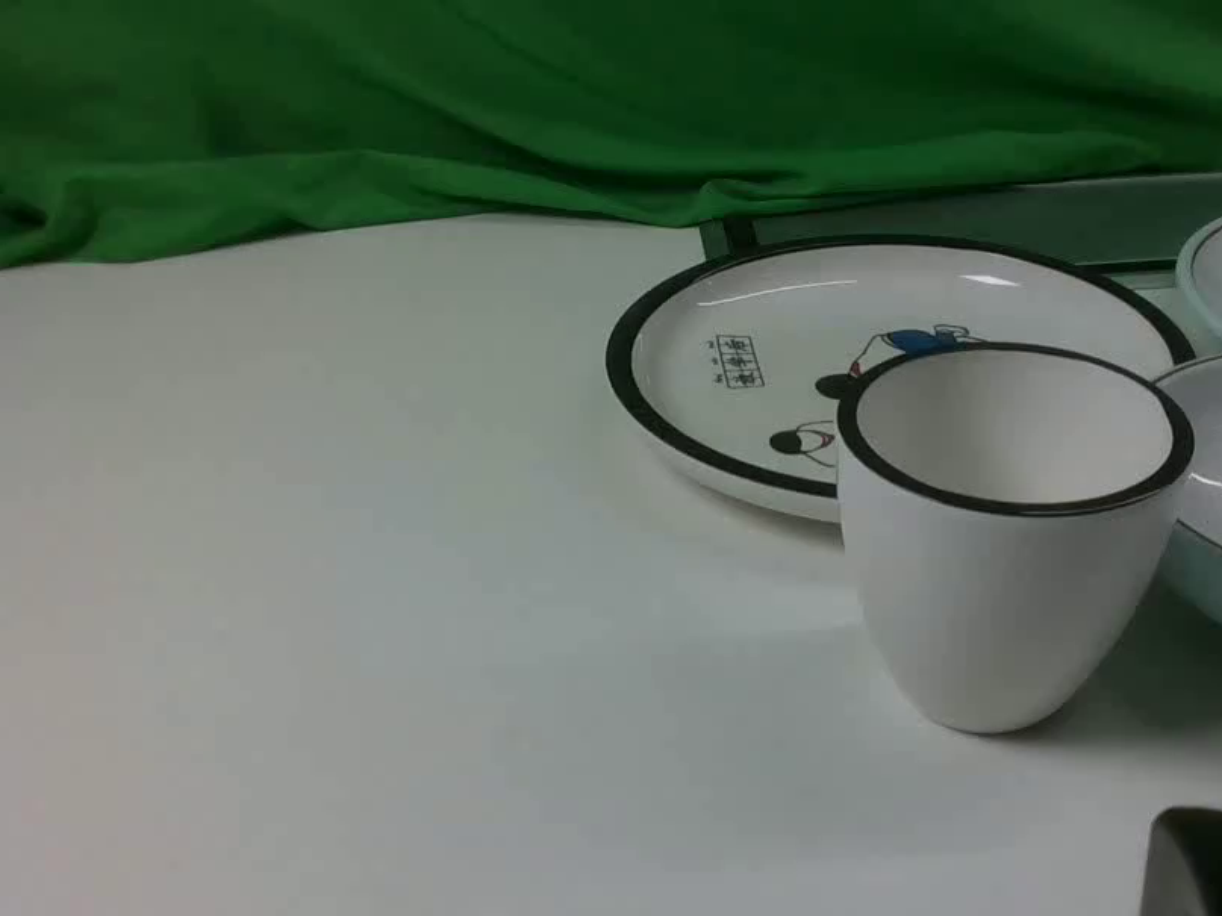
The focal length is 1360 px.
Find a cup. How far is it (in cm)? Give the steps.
Position in the image: (1016, 456)
Edges: (1015, 344), (1015, 729)
Apparent size = 729 - 344 = 385 px
Actual size ≈ 9.1 cm
Depth = focal length · actual size / apparent size = 1360 · 9.1 / 385 = 32.1 cm
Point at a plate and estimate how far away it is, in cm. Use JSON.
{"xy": [754, 335], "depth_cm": 47.3}
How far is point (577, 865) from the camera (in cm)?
29.2
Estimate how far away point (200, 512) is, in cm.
40.6
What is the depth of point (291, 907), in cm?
28.4
